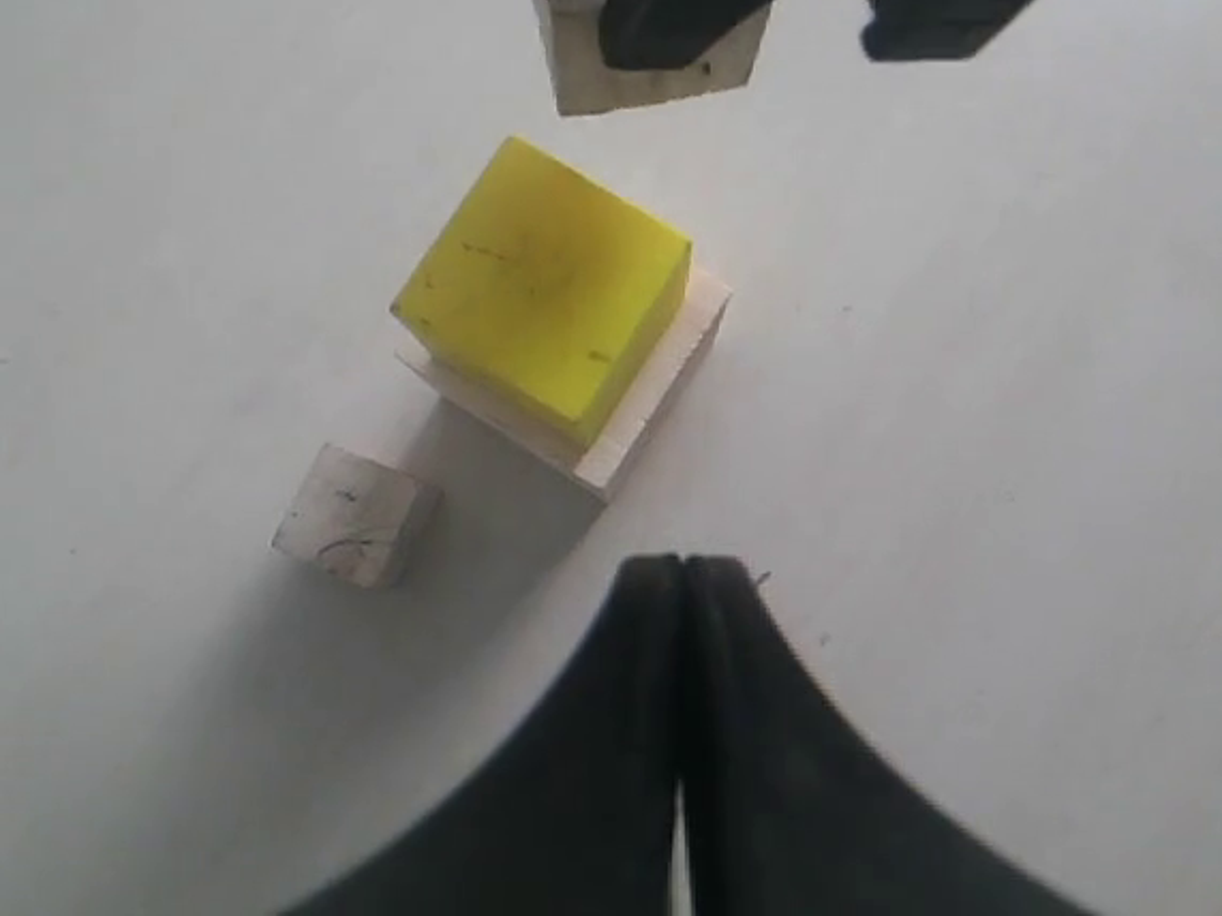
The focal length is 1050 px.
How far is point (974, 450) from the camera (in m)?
0.418
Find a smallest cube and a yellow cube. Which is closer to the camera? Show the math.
Smallest cube: at (358, 514), depth ~ 36.6 cm
Yellow cube: at (544, 294), depth ~ 28.0 cm
Comparison: 28.0 < 36.6
Closer: yellow cube
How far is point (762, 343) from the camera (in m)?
0.424
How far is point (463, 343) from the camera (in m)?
0.277
